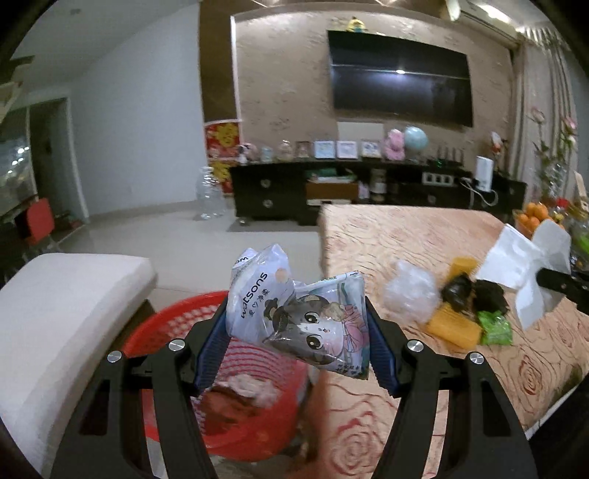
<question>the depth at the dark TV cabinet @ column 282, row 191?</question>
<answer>~148.0 centimeters</answer>
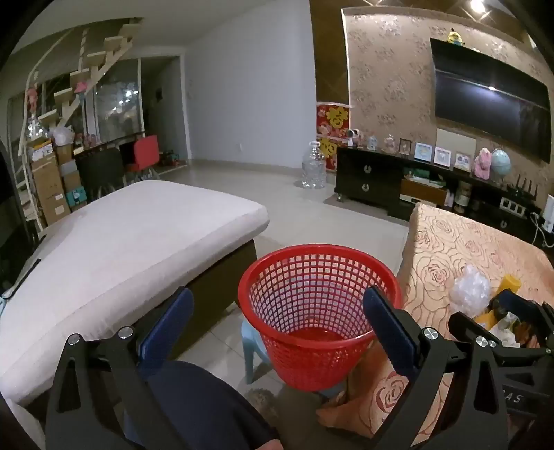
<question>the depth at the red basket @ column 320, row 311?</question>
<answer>~38.7 centimeters</answer>
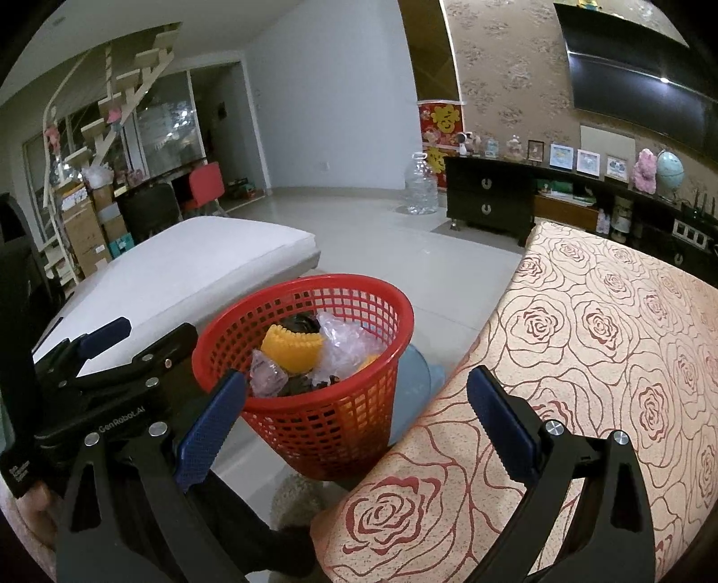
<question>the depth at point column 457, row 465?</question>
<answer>~17.5 centimeters</answer>
